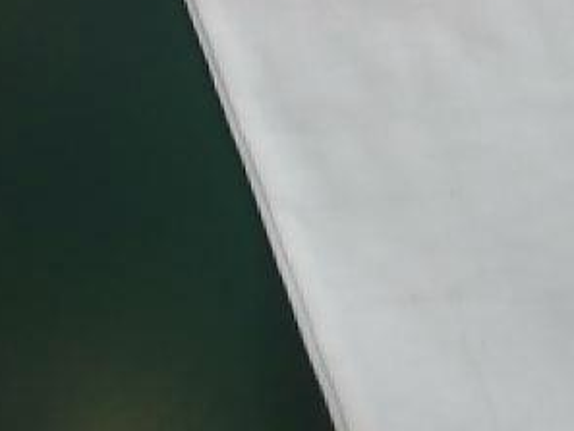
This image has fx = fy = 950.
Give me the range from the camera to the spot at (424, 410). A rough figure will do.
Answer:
Looks like 0.23 m.
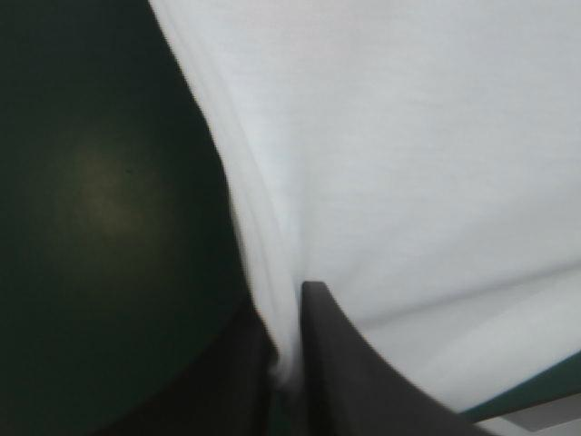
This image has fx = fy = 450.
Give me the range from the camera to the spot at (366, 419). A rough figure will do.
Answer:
Looks like 0.06 m.
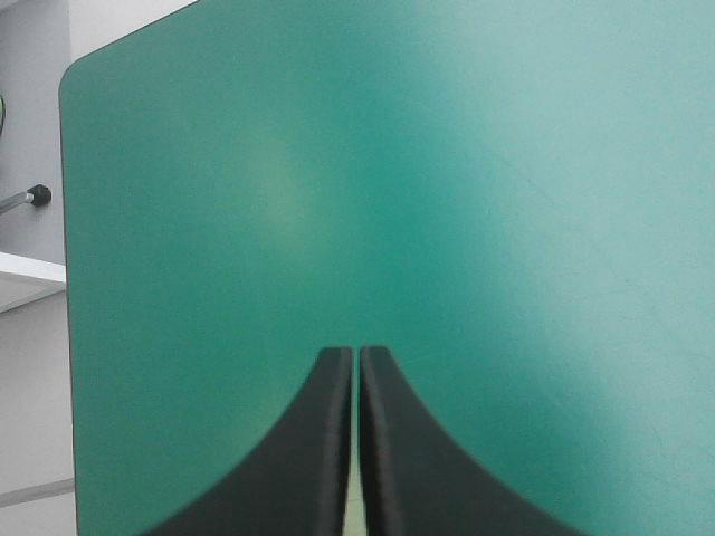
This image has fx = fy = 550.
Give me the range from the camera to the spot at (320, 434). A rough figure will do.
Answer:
Looks like 0.08 m.
